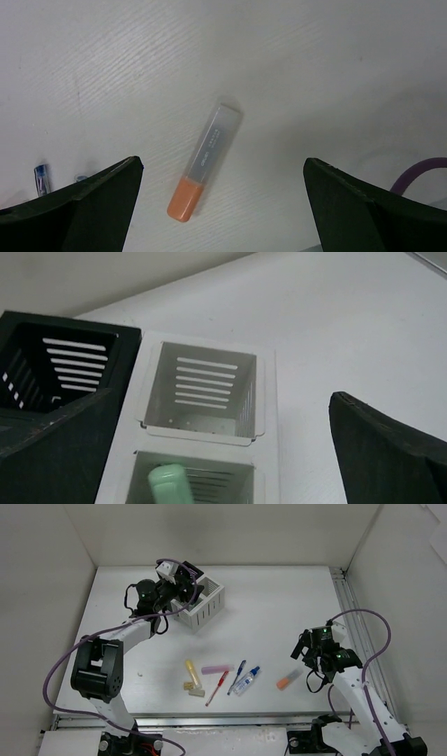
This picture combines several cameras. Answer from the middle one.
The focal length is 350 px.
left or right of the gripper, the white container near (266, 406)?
right
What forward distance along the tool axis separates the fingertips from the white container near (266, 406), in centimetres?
5.0 cm
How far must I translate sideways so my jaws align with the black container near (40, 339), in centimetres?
15.0 cm to the left
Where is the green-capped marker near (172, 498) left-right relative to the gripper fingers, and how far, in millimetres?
33 mm to the left
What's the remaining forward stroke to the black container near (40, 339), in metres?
0.105 m
